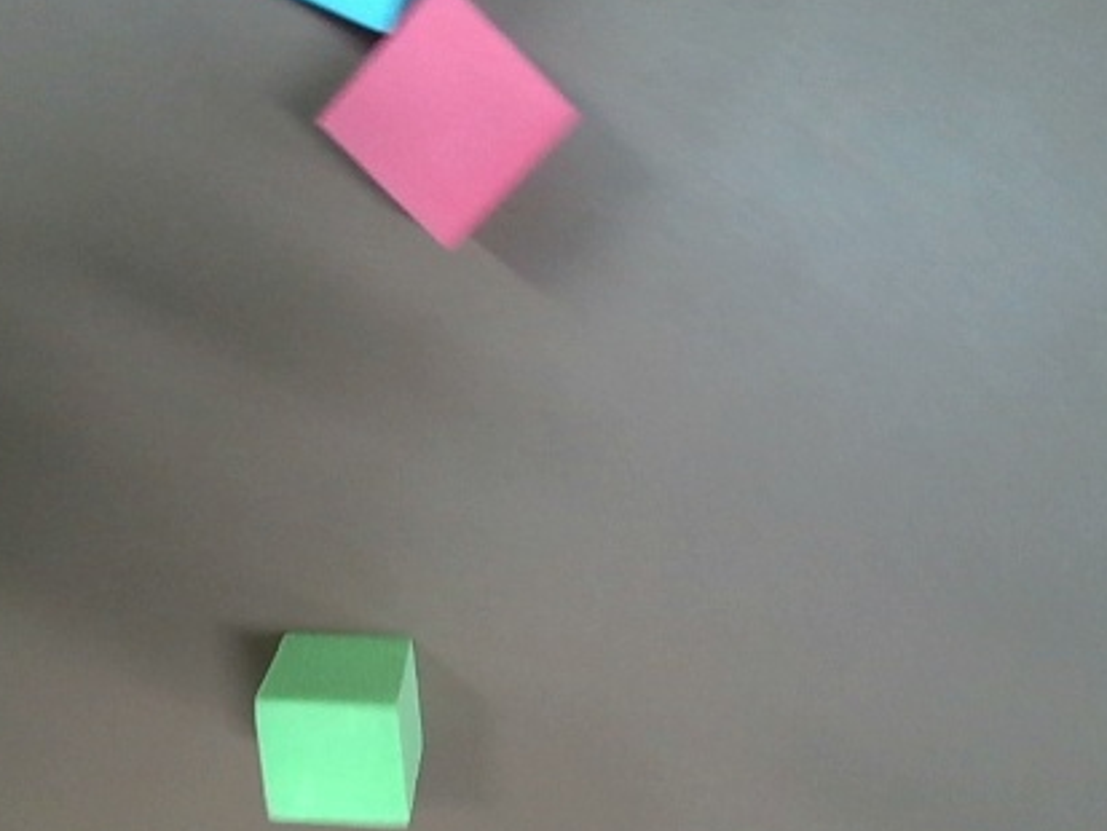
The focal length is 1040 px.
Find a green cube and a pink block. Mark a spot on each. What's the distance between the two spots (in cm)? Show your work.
Green cube: pixel (339, 695), depth ≈ 41.9 cm
Pink block: pixel (446, 113), depth ≈ 32.9 cm
Offset across the image ≈ 20.4 cm
Depth offset = 41.9 - 32.9 = 9.0 cm
Straight-line distance = √(offset across the image² + depth offset²) = √(20.4² + 9.0²) = 22.3 cm
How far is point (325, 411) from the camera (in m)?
0.432
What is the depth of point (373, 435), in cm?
43.4
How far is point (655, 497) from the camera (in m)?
0.431
